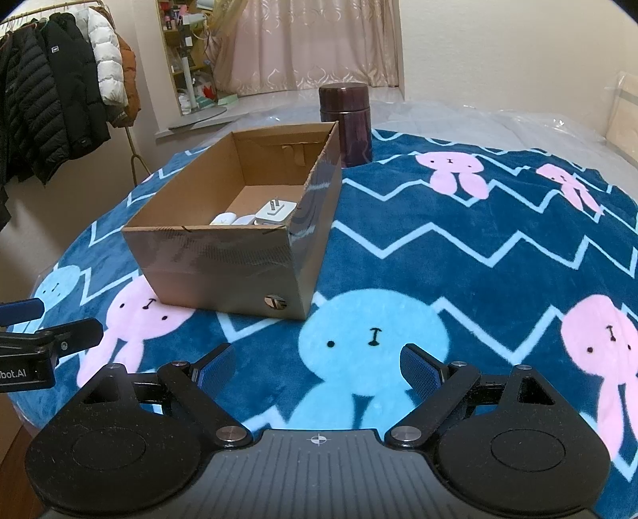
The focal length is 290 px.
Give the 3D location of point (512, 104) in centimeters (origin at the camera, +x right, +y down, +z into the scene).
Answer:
(96.1, -84.3, 104.7)

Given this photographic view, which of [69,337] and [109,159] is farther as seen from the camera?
[109,159]

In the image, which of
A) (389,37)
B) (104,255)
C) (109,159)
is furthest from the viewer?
(389,37)

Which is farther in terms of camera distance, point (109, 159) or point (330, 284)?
point (109, 159)

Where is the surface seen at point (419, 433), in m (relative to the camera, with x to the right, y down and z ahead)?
(0.023, 0.035, 0.057)

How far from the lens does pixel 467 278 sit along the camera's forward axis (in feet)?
1.121

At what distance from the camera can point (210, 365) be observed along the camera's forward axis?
98mm

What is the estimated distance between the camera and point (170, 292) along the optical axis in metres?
0.345

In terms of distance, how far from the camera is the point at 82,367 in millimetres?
288

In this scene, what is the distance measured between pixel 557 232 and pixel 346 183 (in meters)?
0.413

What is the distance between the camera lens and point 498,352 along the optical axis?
0.258 metres

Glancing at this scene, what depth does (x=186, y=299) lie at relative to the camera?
348mm

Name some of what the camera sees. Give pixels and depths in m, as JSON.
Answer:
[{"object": "dark cylindrical flask", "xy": [347, 124], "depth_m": 0.575}, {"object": "plastic-wrapped mattress", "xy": [499, 124], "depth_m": 0.871}, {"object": "blanket", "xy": [459, 256], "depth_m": 0.376}]

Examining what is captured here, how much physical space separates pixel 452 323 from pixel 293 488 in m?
0.293

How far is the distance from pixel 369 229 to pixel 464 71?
1218mm

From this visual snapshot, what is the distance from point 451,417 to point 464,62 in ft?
5.007

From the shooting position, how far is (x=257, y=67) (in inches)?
71.75

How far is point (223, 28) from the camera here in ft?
4.129
